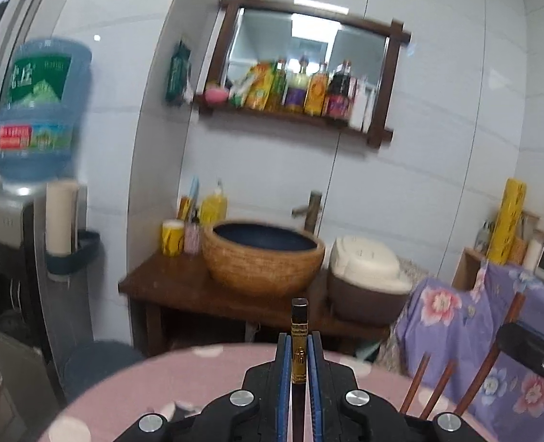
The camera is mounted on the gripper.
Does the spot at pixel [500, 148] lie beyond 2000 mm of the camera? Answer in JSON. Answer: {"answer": false}
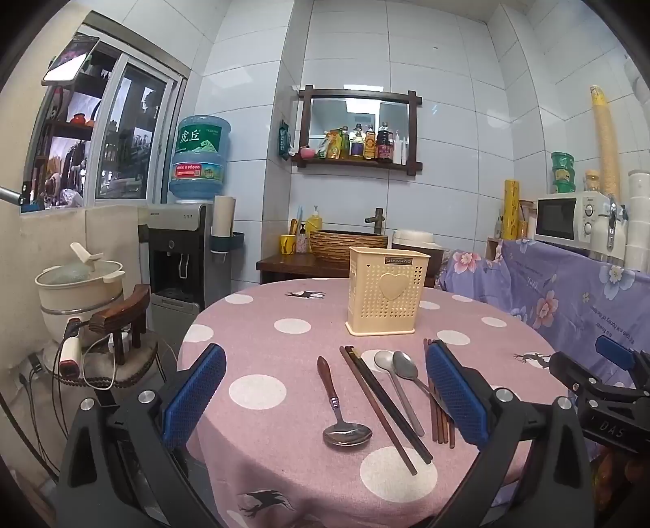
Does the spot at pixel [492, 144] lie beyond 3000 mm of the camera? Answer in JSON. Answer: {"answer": false}
